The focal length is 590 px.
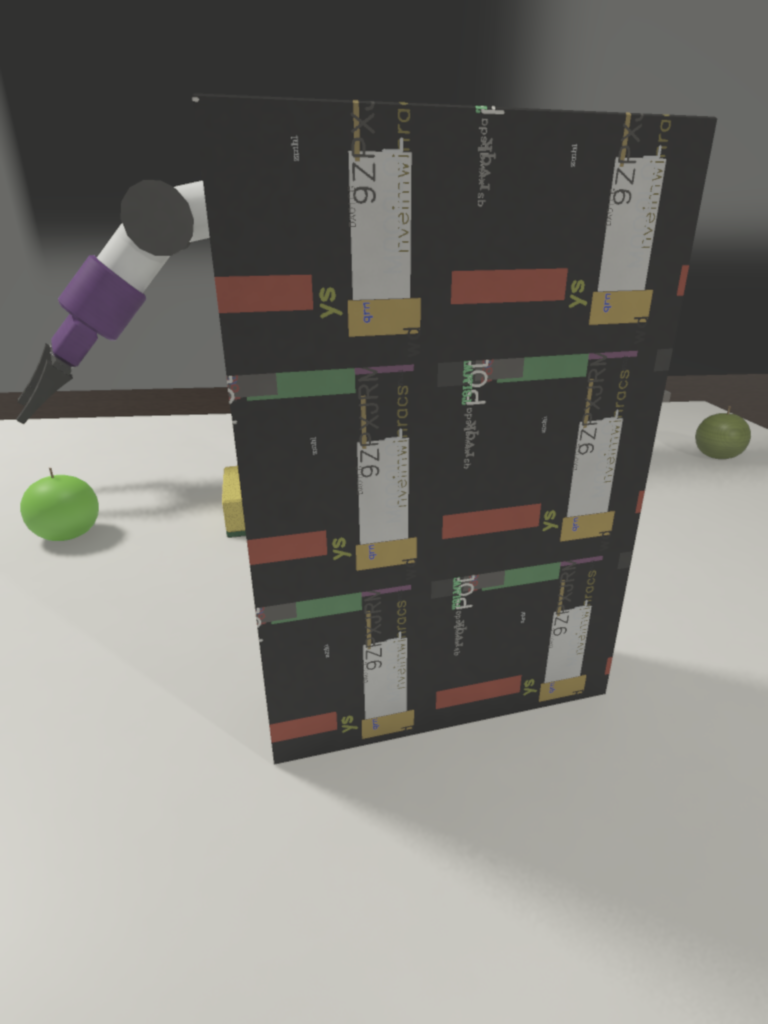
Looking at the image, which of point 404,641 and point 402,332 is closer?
point 402,332

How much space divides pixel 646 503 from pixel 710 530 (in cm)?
7.4

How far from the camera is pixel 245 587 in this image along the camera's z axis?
0.486 m

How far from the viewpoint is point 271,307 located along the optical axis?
0.739 feet

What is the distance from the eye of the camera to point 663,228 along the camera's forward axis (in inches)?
9.96

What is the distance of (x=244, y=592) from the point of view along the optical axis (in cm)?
47.9

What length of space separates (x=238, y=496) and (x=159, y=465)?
9.68 inches

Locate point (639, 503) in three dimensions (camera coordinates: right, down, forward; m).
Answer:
(0.135, -0.005, 0.312)

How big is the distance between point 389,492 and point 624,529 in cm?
13.6

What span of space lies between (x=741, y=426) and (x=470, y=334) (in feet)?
2.018

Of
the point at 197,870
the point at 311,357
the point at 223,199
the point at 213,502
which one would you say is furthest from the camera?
the point at 213,502

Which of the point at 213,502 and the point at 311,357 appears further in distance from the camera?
the point at 213,502

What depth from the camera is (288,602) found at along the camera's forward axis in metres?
0.281

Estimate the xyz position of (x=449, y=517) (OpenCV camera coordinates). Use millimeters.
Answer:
(32, 3, 285)

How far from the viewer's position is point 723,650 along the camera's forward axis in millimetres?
407

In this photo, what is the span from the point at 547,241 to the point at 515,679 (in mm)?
231

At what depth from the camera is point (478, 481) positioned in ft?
0.921

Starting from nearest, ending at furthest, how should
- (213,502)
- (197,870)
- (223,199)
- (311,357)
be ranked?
1. (223,199)
2. (311,357)
3. (197,870)
4. (213,502)

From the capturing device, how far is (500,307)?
0.249 metres

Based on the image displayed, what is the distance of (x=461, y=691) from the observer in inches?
13.17

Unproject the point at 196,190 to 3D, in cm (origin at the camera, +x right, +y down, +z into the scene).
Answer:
(-18.3, -31.5, 57.6)

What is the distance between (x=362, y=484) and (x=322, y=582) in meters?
0.053
